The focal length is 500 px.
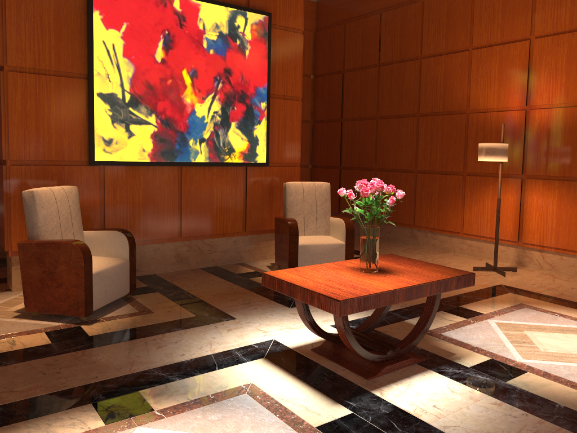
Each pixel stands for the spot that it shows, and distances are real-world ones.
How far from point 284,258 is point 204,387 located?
2.59 meters

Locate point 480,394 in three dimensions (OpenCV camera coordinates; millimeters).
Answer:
(1033, 1065, 2688)

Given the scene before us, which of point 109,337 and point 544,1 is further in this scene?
point 544,1

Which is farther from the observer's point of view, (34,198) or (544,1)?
(544,1)

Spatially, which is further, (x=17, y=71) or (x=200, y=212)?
(x=200, y=212)

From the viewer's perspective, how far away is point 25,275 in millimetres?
3745

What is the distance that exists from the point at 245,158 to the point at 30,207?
2.40 metres

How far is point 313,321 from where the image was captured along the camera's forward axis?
122 inches

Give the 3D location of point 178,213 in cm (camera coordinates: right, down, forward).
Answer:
(-117, 18, 529)

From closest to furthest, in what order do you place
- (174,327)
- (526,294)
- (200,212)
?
(174,327)
(526,294)
(200,212)

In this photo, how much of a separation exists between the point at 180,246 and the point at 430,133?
3777mm

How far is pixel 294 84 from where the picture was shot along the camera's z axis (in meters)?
6.02

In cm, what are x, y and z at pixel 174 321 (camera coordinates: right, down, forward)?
(-85, 94, 375)

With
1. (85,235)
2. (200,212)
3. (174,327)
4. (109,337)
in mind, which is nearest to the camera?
(109,337)

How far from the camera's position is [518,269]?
18.9ft

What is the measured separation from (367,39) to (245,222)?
386cm

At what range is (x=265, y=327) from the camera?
3.65 m

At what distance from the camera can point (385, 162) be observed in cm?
763

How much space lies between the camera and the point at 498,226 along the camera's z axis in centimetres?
559

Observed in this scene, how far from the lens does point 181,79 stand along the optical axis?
5105 millimetres

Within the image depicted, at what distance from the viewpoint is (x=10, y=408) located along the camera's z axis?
244cm

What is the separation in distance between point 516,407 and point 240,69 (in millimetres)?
4203

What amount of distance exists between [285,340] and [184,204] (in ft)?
7.73
